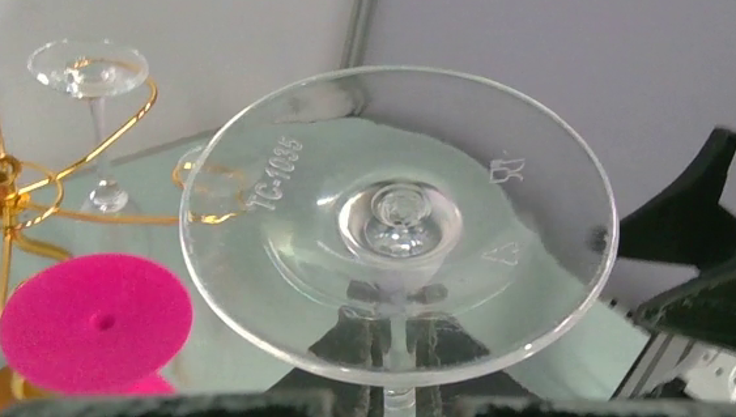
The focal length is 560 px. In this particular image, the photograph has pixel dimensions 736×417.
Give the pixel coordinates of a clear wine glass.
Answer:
[399, 221]

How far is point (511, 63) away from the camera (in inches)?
34.75

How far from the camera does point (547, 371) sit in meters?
0.710

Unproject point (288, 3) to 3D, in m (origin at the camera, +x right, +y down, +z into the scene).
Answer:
(-0.126, -0.329, 0.922)

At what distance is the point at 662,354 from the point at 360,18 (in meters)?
0.761

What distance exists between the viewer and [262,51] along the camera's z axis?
943mm

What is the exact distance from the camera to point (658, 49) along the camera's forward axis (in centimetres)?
72.5

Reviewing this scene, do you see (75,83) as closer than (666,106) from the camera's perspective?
Yes

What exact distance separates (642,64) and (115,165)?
75.2 cm

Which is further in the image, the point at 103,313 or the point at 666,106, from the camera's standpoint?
the point at 666,106

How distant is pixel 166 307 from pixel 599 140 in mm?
730

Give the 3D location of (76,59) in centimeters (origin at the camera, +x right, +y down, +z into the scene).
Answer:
(-18.8, -9.6, 38.1)

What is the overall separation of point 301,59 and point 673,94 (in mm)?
617

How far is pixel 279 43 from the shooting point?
961 millimetres

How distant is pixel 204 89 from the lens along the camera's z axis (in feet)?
2.962

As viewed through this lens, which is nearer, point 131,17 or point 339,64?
point 131,17

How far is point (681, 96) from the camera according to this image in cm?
72.4

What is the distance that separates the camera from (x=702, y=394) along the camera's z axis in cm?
51.9
